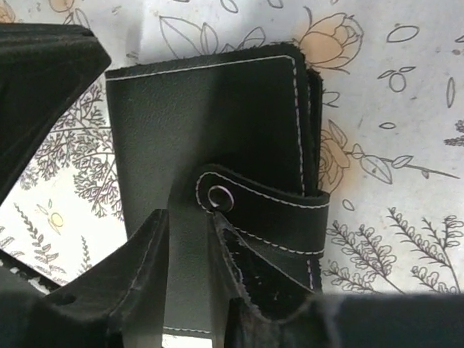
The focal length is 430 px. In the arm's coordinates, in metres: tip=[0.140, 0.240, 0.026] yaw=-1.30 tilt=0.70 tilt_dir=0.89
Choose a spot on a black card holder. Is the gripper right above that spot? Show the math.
Black card holder: at (215, 115)
Where the gripper would land: (196, 213)
Error right in the picture ≈ 0.007 m
Error up in the picture ≈ 0.036 m
Picture right, in the arm's axes = (cos(yaw), sin(yaw)) = (cos(-1.30), sin(-1.30)) = (0.267, -0.964)
Picture up, in the arm's axes = (-sin(yaw), cos(yaw)) = (0.964, 0.267)
Move = error right × picture right + error up × picture up = 0.007 × (0.267, -0.964) + 0.036 × (0.964, 0.267) = (0.037, 0.003) m
Goal = tip + move = (0.140, 0.240) + (0.037, 0.003) = (0.177, 0.243) m
Length of the move = √(0.037² + 0.003²) = 0.037 m
Lined up (within 0.02 m)? 0.037 ≥ 0.02, so no
